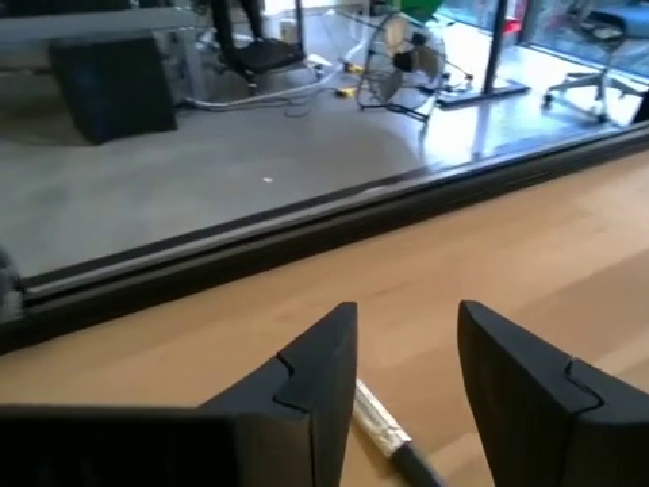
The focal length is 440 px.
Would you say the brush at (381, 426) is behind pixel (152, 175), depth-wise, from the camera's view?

No.

